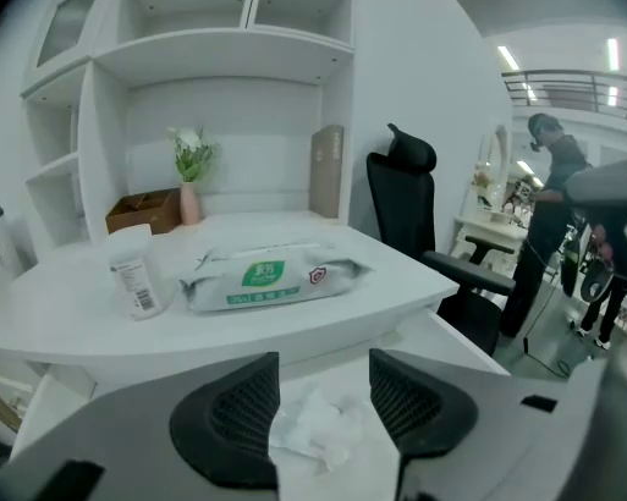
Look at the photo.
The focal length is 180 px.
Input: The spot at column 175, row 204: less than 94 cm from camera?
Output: yes
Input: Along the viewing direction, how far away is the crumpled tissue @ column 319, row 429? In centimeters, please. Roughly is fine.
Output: roughly 14 cm
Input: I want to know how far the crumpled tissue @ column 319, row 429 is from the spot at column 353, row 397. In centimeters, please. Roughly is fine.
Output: roughly 6 cm
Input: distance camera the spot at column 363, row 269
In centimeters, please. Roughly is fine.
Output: roughly 20 cm
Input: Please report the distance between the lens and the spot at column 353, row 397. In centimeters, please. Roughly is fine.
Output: roughly 18 cm
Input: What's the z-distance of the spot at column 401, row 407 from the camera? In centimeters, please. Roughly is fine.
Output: roughly 6 cm
